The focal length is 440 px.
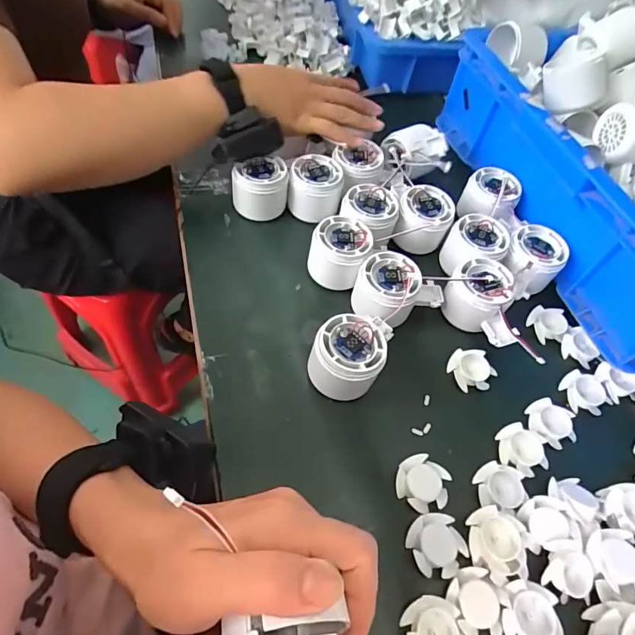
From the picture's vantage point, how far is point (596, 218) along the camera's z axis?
16.00 inches

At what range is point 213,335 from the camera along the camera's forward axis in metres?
0.390

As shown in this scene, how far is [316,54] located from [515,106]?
11.95 inches

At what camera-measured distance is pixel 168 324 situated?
92.5 centimetres

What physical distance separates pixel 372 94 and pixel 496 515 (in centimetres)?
49.0

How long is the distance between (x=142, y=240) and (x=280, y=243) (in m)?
0.262

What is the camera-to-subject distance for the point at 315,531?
19.1 centimetres

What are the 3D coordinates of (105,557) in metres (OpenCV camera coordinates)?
(-0.101, 0.114, 0.209)

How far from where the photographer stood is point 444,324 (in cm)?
43.6

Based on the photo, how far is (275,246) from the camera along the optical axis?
17.99 inches

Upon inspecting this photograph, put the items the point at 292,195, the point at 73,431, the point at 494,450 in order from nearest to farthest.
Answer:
the point at 73,431 → the point at 494,450 → the point at 292,195

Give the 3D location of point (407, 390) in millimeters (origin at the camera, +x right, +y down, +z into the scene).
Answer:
(80, 65, 387)

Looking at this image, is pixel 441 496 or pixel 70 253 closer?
pixel 441 496

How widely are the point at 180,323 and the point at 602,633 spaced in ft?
2.632

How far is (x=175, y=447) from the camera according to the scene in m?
0.280

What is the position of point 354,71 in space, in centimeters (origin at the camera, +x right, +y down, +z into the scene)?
(5.4, -36.5, 64.1)

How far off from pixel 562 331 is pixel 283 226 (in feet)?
1.003

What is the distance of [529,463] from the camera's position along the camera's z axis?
1.165ft

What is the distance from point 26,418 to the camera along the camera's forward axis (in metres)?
0.284

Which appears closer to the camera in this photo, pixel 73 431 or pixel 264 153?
pixel 73 431

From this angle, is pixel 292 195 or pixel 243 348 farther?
pixel 292 195

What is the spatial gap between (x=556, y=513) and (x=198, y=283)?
35.4 centimetres

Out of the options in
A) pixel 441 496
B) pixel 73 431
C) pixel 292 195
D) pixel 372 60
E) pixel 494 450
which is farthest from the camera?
pixel 372 60
